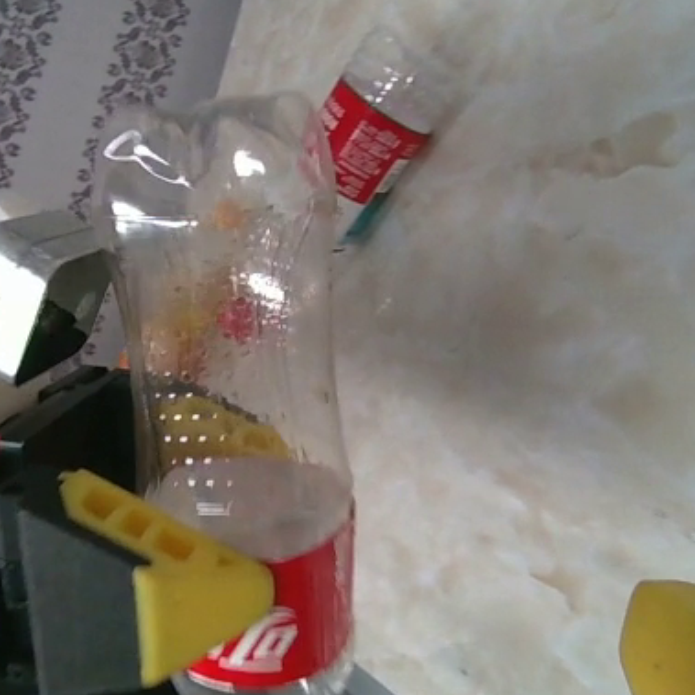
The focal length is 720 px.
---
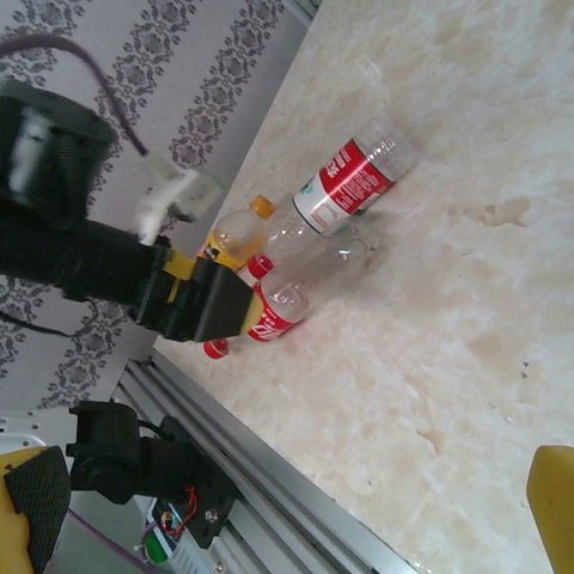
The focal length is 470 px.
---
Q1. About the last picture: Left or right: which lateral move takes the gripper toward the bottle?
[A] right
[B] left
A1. [A] right

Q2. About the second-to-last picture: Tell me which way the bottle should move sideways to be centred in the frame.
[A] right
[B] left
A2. [A] right

